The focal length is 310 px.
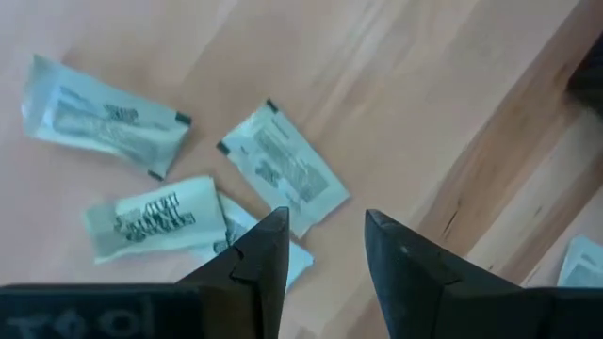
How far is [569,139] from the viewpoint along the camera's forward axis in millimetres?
172

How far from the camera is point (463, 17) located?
151 mm

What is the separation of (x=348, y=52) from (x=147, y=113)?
95mm

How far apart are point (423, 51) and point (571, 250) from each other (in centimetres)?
15.5

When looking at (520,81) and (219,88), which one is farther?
(520,81)

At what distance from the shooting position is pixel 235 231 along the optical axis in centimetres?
15.1

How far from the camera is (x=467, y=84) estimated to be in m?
0.158

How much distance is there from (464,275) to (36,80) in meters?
0.160

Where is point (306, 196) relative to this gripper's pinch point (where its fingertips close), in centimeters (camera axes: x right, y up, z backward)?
(-0.8, 0.7, -4.4)

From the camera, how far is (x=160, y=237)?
145mm

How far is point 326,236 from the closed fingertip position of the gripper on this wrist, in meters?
0.055

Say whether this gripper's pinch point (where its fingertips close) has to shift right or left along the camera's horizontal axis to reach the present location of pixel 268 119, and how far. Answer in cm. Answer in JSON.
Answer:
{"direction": "left", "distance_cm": 2.6}

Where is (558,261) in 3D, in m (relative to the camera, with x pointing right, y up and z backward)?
(0.158, -0.055, -0.187)

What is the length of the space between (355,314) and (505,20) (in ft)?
0.579

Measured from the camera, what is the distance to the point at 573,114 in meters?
0.170

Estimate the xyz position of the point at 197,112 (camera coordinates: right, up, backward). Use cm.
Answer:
(-4.9, 2.8, -14.1)

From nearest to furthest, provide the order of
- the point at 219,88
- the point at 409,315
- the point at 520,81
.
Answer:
the point at 409,315 < the point at 219,88 < the point at 520,81

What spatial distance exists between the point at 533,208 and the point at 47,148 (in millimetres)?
255

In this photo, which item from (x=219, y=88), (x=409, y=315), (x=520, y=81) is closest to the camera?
(x=409, y=315)

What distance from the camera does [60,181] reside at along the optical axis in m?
0.137

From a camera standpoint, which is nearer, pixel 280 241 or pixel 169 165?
pixel 280 241

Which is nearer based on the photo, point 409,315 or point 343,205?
point 409,315

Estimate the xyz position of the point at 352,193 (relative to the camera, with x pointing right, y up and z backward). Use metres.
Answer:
(0.026, -0.011, -0.160)

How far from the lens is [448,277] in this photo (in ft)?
0.203

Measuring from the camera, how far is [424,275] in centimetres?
6.7

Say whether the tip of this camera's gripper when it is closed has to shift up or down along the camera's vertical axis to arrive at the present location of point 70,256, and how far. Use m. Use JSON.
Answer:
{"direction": "down", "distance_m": 0.021}

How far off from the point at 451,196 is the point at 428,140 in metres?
0.035
